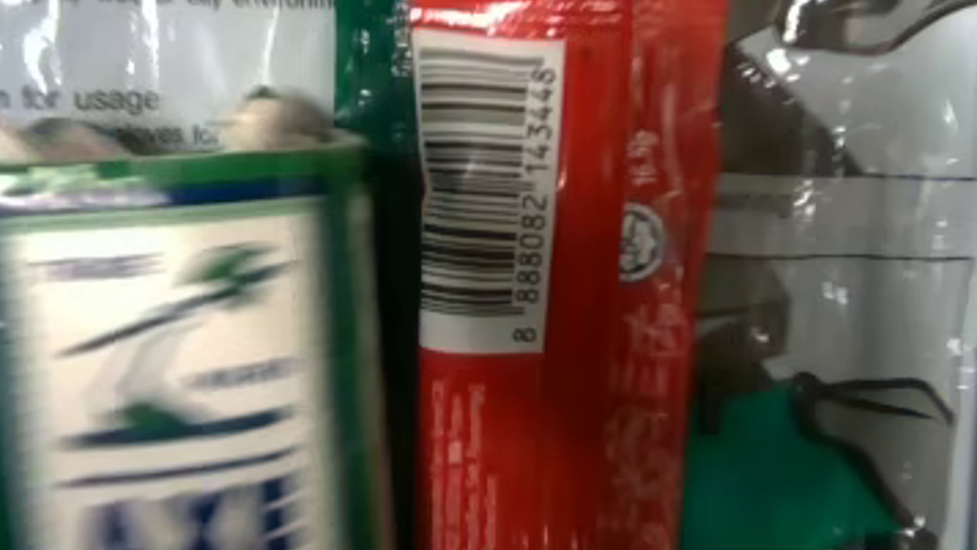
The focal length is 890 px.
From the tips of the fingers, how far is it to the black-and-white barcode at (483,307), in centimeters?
2.3 cm

